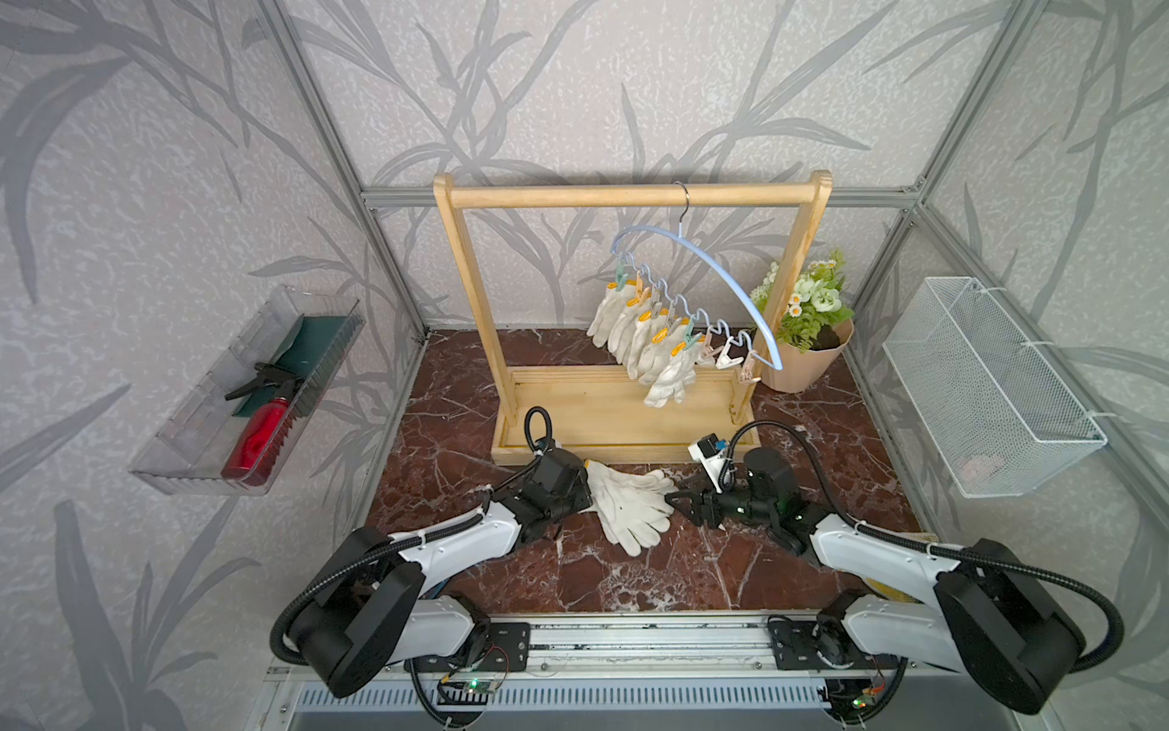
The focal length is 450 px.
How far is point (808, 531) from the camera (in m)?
0.621
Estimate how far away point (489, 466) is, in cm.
96.9
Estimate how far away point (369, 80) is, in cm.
80.6
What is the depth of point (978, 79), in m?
0.789
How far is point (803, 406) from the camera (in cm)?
107.2
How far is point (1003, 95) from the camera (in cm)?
78.1
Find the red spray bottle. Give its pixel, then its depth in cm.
(253, 455), 57.1 cm
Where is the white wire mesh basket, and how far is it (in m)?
(1009, 427), 0.626 m
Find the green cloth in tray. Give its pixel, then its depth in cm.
(305, 354), 73.8 cm
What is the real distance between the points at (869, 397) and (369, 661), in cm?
113.4
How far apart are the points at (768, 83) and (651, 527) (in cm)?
85.7
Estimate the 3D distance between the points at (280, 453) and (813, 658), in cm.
87.2
